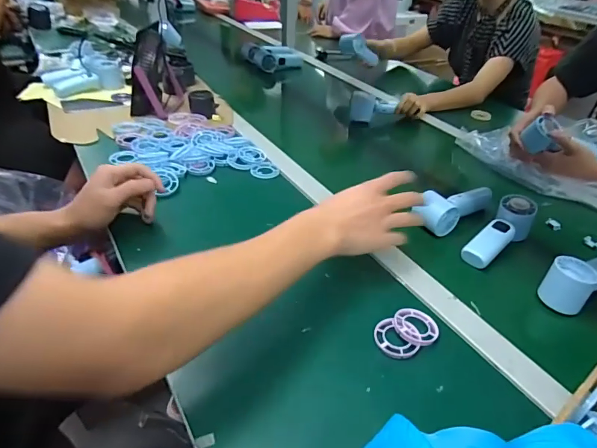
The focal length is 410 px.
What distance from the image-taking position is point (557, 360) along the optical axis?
19.56 inches

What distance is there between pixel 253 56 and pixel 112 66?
1.379 feet

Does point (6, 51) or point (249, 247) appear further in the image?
point (6, 51)

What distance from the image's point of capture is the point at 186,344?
326 millimetres

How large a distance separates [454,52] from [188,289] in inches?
52.31

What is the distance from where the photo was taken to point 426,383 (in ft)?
1.35

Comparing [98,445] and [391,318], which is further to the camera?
[98,445]

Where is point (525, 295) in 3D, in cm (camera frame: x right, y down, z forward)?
(30.4, 9.6, 52.6)

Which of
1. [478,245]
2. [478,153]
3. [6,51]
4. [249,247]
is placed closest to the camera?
[249,247]

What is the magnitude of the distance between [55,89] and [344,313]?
35.42 inches

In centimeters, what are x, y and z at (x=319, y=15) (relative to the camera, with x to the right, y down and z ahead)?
(9.9, -93.2, 184.3)

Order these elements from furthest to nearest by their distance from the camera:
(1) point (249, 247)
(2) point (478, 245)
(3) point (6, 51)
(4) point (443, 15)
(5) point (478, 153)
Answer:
(3) point (6, 51) > (4) point (443, 15) > (5) point (478, 153) > (2) point (478, 245) > (1) point (249, 247)

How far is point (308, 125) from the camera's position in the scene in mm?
1640

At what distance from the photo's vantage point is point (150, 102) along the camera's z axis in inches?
35.81

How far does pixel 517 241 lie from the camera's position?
63.3 cm

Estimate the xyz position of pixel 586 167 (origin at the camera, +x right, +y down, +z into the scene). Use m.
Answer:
(0.544, -0.108, 0.732)

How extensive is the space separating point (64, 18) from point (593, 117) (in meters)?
1.86

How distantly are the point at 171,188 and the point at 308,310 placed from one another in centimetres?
33.9

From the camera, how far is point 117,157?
0.78 m

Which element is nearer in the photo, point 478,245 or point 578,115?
point 478,245

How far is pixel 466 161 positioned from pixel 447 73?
0.90 meters

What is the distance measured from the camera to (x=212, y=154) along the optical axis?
787 mm

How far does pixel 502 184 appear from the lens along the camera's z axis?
2.796ft
